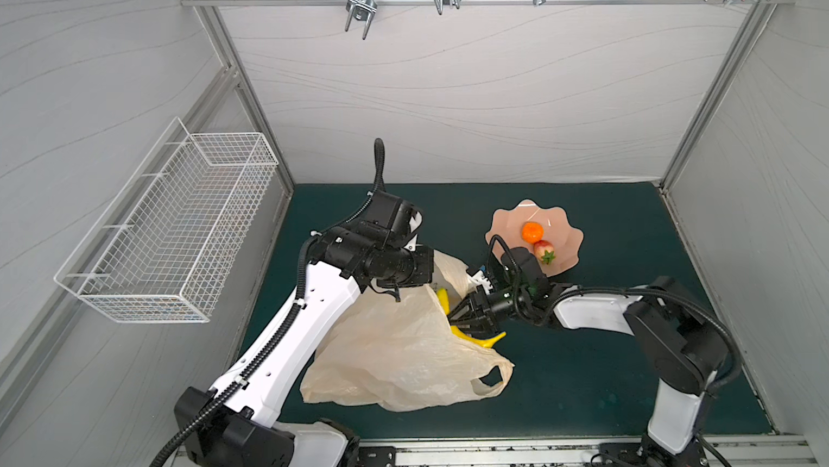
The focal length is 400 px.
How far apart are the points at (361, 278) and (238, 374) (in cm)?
16.2
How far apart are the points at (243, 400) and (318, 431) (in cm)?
23.9
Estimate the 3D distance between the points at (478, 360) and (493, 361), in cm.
2.9
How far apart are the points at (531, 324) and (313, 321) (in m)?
0.39
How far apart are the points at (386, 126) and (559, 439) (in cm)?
87.0
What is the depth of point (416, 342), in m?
0.72
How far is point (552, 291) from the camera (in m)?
0.76
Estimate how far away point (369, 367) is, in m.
0.73
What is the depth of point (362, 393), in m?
0.79
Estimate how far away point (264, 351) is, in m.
0.42
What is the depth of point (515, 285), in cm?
75.3
